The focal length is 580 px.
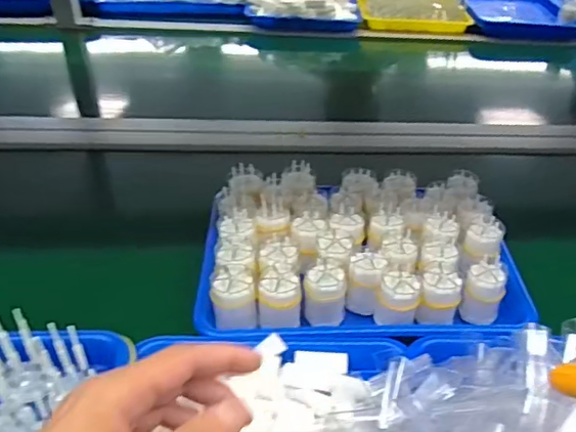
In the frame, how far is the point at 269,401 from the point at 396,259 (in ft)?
0.617

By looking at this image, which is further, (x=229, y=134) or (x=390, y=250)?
(x=229, y=134)

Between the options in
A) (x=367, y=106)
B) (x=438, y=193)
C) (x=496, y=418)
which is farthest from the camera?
(x=367, y=106)

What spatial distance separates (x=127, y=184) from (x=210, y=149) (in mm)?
277

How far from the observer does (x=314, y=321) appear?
0.570 meters

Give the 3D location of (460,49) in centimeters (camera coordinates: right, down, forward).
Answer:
(43.4, -41.2, 142.4)

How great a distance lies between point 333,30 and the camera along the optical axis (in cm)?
134.1

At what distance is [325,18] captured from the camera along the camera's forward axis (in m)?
1.319

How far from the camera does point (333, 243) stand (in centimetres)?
58.1

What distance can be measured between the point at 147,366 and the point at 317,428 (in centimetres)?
19.5

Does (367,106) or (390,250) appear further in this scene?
(367,106)

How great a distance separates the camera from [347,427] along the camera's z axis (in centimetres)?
41.8

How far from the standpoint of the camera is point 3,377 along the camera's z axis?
0.464 m

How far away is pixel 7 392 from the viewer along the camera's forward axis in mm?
458

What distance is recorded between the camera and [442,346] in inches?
19.13

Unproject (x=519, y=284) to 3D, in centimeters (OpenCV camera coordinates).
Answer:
(24.4, 7.2, 58.1)

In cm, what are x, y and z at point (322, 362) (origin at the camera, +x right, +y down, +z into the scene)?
(3.2, 13.0, 50.5)

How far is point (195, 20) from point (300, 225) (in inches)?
36.67

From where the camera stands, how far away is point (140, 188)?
60.72 inches

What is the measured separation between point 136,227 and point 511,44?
1071 millimetres

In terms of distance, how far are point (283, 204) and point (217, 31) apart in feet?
2.928

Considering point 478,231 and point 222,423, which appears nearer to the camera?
point 222,423

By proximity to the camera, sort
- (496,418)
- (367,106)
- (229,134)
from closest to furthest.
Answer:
(496,418), (229,134), (367,106)
